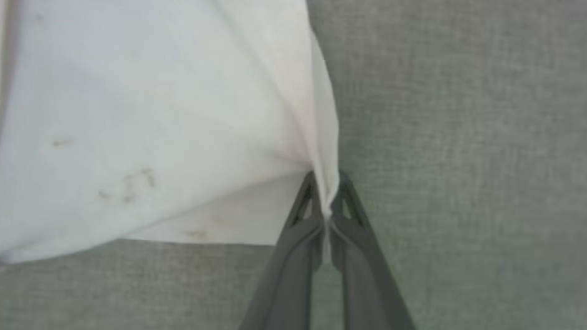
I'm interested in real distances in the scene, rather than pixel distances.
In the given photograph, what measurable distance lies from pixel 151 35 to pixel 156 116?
0.97 inches

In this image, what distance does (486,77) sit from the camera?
0.099 meters

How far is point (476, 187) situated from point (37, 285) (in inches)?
5.98

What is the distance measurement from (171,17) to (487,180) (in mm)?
119

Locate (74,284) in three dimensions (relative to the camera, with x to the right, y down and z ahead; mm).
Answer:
(-69, 38, 101)

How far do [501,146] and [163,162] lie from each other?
0.116m

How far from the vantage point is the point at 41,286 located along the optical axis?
0.101 m

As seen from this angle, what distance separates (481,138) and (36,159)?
0.147 metres

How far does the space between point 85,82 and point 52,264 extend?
0.060m

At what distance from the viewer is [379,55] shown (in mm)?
97

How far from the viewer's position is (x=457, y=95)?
99 millimetres

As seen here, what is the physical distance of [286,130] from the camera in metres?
0.098

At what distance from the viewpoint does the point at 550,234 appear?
109 mm

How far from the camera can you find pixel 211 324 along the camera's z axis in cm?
10.7

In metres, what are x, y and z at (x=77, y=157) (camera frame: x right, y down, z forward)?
(-0.068, -0.003, 0.101)

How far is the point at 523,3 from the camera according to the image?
0.314 feet

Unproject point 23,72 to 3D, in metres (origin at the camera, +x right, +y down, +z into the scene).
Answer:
(-0.083, -0.029, 0.098)

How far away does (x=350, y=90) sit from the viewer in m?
0.098
